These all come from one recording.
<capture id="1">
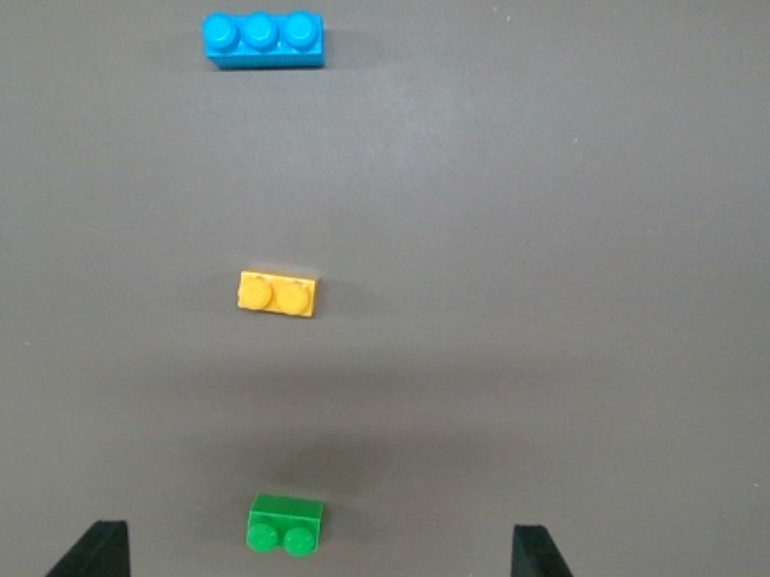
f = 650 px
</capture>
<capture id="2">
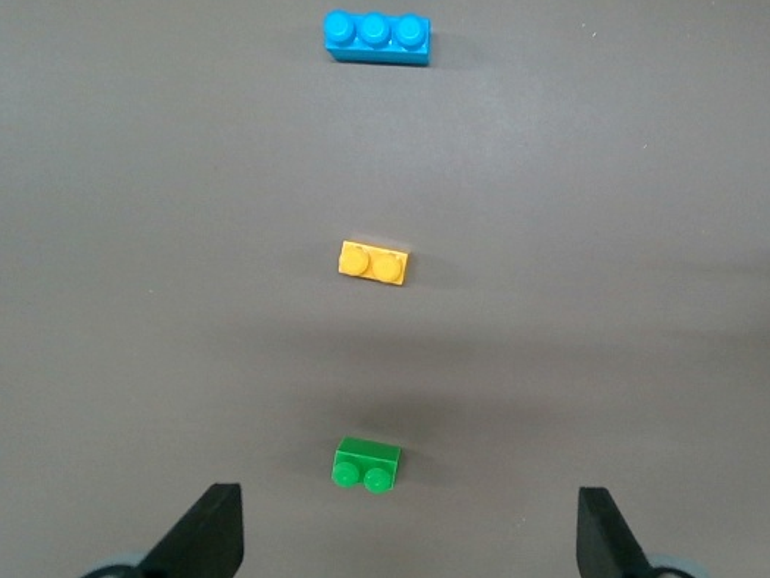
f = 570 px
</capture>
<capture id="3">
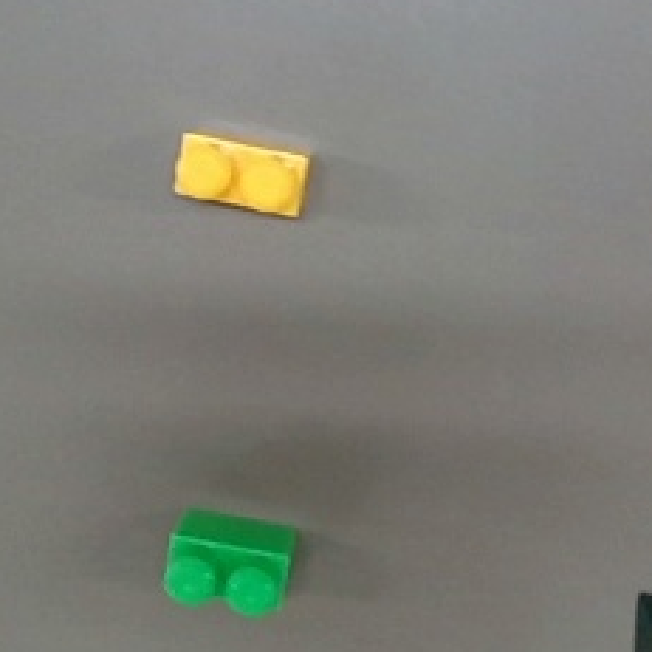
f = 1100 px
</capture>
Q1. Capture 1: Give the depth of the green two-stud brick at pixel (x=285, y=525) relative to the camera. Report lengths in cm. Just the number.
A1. 56.3

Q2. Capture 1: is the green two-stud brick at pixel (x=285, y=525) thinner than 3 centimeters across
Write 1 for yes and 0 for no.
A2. 0

